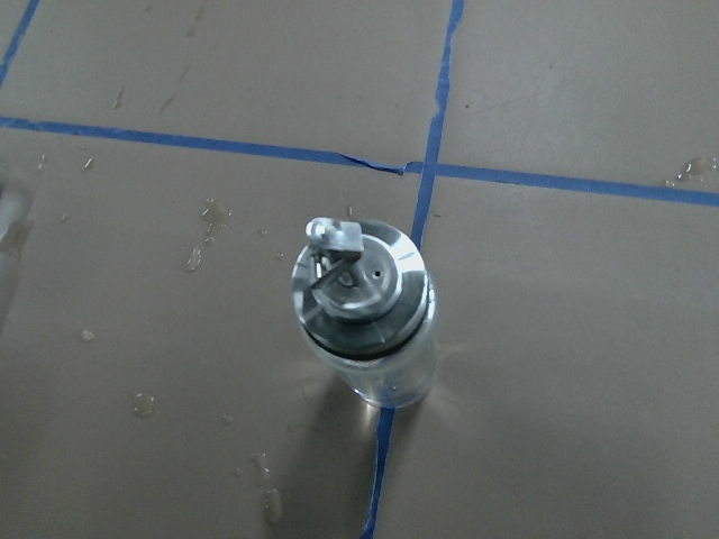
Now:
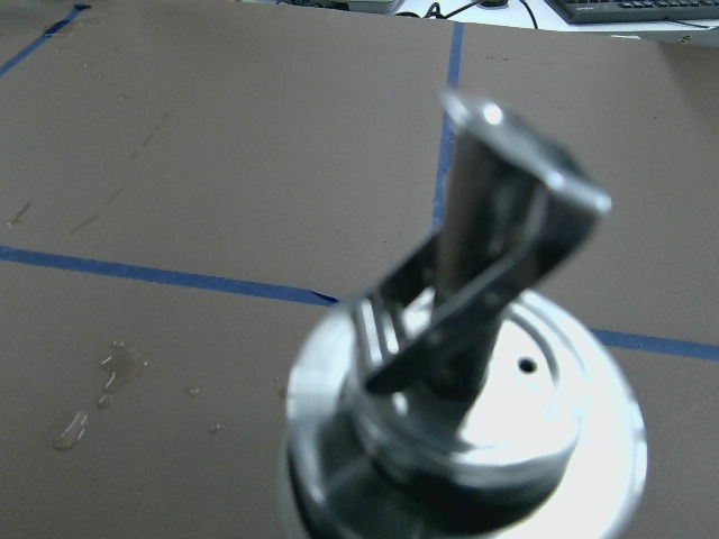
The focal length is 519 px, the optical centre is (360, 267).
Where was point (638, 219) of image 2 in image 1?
[624, 68]
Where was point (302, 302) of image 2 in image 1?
[333, 163]
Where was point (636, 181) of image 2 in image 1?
[635, 24]
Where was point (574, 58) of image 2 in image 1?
out of view
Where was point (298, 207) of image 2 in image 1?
[328, 76]
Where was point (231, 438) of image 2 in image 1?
[291, 263]
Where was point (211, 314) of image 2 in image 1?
[269, 176]
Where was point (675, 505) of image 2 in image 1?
[580, 302]
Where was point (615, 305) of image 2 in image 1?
[578, 155]
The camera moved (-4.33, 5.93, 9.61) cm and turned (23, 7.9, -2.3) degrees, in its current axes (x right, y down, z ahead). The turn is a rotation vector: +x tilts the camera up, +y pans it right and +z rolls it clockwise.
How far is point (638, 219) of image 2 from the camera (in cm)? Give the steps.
Match in image 1: (624, 68)
Lens distortion: small
With the camera's turn undone = (624, 68) rotated by (-23, -7.9, 2.3) degrees = (529, 298)
Shift in x = 529 - 638 = -109 px
Pixels from centre = 529 - 360 = 169 px
Depth = (focal length * move right - pixels from centre * move ahead) / shift = (519 * (-4.33) - 169 * 9.61) / (-109) = (-2247.27 - 1624.09) / (-109) = -3871.36 / (-109) = 35.5 cm
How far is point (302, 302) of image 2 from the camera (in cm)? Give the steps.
Match in image 1: (333, 163)
Lens distortion: small
With the camera's turn undone = (333, 163) rotated by (-23, -7.9, 2.3) degrees = (259, 372)
Shift in y = 372 - 302 = 70 px
Pixels from centre = 372 - 267 = 105 px
Depth = (focal length * move down - pixels from centre * move ahead) / shift = (519 * 5.93 - 105 * 9.61) / 70 = (3077.67 - 1009.05) / 70 = 2068.62 / 70 = 29.6 cm
